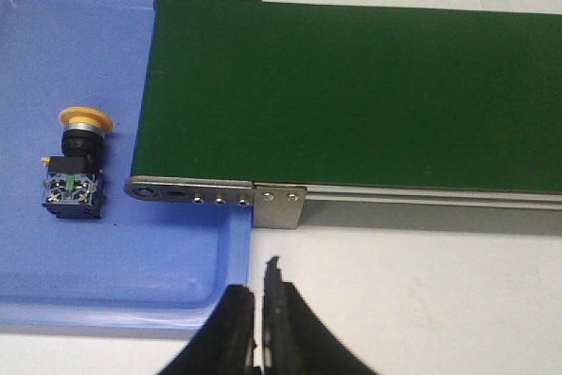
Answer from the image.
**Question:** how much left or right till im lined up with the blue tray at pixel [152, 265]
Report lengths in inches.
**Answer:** Estimate: 2.9 inches to the left.

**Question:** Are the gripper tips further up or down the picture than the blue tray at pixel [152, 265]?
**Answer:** The gripper tips are further down in the picture.

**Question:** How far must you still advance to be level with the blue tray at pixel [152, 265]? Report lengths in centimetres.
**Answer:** 20.1 centimetres or so.

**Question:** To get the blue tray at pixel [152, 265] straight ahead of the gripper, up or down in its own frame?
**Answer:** The gripper should go down.

